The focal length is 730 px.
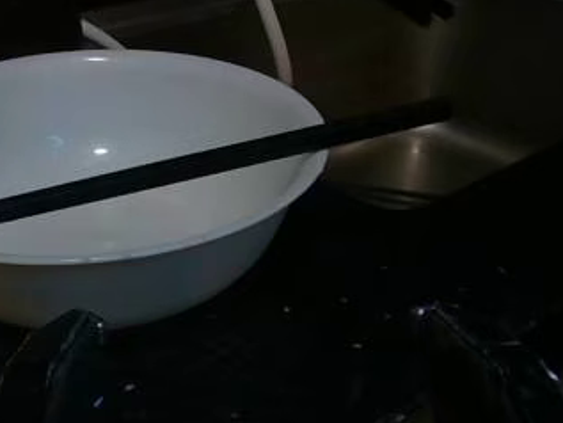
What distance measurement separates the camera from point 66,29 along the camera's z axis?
419 mm

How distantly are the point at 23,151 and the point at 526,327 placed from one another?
0.21 metres

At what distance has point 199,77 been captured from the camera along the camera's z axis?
0.990 ft

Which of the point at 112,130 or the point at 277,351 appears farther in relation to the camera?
the point at 112,130

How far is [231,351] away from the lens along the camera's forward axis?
0.22m

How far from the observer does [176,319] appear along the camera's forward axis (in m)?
0.23

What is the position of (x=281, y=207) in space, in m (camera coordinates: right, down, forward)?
(0.000, -0.001, 0.207)

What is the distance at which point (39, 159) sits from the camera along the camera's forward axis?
1.002ft

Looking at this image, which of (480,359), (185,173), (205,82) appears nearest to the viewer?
(480,359)

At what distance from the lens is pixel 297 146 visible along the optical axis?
0.21 meters

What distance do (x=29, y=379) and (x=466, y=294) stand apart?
7.84 inches

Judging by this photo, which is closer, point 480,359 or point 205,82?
point 480,359

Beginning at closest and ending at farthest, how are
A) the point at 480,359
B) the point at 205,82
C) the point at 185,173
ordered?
the point at 480,359
the point at 185,173
the point at 205,82

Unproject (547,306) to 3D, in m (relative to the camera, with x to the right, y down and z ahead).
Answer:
(0.091, 0.033, 0.256)

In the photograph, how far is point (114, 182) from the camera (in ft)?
0.62

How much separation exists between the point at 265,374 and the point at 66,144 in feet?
0.51

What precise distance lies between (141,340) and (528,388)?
6.13 inches

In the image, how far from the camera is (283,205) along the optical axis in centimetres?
20.8

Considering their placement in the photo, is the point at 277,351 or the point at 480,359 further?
the point at 277,351

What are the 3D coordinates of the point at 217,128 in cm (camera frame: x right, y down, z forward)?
(-2.6, -3.4, 29.3)

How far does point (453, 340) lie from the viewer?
97mm

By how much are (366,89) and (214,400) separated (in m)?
0.57

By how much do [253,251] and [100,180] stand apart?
0.179 feet
